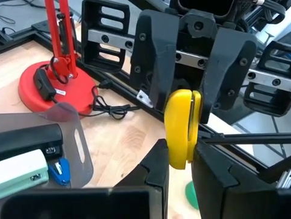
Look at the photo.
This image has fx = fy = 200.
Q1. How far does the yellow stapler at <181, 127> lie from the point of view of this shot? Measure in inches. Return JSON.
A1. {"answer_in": 3.8}

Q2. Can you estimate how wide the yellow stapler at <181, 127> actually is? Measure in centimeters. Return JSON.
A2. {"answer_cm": 1.7}

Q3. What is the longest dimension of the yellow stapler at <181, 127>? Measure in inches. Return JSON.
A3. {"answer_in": 1.6}

